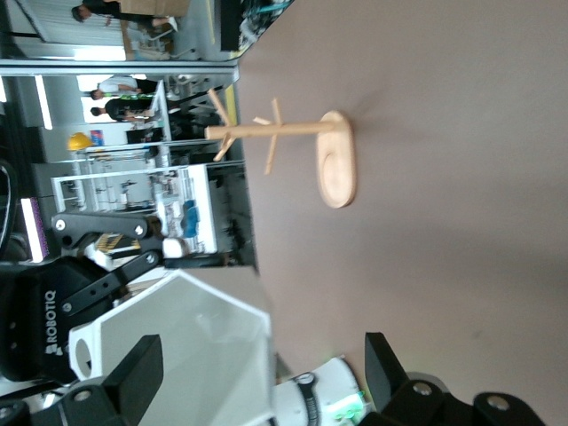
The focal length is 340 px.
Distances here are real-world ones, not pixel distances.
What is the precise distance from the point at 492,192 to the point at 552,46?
18.0 cm

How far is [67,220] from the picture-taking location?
0.210 metres

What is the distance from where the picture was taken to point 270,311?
0.177 meters

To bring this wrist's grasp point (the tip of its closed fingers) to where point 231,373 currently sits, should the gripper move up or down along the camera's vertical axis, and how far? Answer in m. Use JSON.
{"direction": "down", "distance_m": 0.026}

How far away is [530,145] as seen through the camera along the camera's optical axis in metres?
0.412

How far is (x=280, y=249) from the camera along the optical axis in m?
1.245

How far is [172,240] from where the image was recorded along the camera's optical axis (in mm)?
211

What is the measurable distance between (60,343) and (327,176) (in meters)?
0.699

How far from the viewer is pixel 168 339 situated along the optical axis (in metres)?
0.186

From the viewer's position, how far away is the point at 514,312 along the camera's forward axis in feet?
1.527

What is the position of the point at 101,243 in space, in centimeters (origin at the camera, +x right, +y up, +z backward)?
(-12.1, -1.9, -22.4)

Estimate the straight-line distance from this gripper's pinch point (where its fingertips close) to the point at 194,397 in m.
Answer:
0.056

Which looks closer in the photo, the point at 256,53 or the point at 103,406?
the point at 103,406

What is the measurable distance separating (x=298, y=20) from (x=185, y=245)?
83.6 cm

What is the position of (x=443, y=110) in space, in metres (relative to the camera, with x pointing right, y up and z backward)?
(0.238, 0.158, -0.518)

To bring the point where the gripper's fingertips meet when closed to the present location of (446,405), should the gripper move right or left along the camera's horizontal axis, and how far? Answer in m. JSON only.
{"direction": "right", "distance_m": 0.058}

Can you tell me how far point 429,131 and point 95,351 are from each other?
0.539 m

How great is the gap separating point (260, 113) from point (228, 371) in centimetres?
112.4

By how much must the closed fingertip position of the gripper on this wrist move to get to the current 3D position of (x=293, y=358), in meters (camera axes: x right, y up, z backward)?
(0.038, -0.491, -1.149)

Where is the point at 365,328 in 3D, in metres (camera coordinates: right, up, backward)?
(0.188, -0.273, -0.817)

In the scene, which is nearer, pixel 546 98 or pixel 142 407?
pixel 142 407

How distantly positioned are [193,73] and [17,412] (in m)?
1.434

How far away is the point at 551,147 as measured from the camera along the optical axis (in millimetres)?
393

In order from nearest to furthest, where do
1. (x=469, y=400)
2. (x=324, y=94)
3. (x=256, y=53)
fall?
1. (x=469, y=400)
2. (x=324, y=94)
3. (x=256, y=53)

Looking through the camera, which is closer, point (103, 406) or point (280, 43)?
point (103, 406)

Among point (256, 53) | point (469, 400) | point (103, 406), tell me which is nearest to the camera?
point (103, 406)

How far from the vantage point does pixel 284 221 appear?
1165mm
